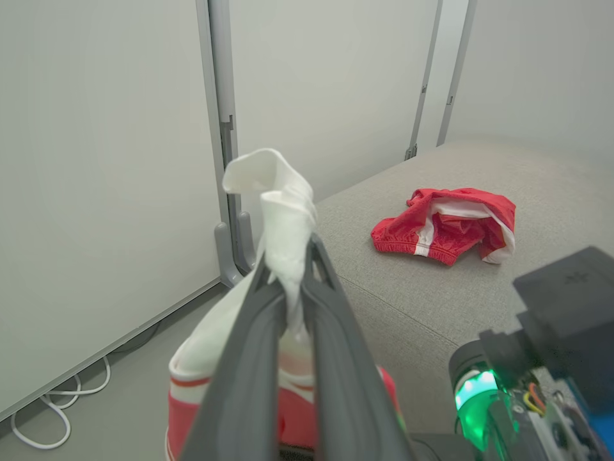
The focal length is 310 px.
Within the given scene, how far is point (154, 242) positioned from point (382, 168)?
1040 mm

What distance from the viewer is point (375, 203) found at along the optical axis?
649 millimetres

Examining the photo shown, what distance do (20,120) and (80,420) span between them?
58.3 cm

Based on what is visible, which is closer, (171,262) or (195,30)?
(195,30)

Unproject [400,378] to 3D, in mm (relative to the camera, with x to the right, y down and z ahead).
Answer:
(130, 204, 435)

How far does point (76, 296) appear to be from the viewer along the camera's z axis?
589mm

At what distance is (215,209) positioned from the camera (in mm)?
785

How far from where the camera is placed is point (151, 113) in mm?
578

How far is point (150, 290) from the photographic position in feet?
2.364

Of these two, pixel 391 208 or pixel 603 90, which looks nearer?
pixel 391 208

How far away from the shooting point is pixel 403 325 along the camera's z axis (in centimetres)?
43.0

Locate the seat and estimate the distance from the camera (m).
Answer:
(468, 300), 0.425 m

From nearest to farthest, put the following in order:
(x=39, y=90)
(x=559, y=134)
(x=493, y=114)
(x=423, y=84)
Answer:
(x=39, y=90)
(x=559, y=134)
(x=493, y=114)
(x=423, y=84)

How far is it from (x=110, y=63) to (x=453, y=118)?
1331 millimetres

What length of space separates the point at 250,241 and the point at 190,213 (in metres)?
0.229

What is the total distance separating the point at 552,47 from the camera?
3.437ft

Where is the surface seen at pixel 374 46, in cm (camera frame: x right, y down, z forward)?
(22.5, -61.2, 101.2)

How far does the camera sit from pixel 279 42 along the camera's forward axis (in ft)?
2.399
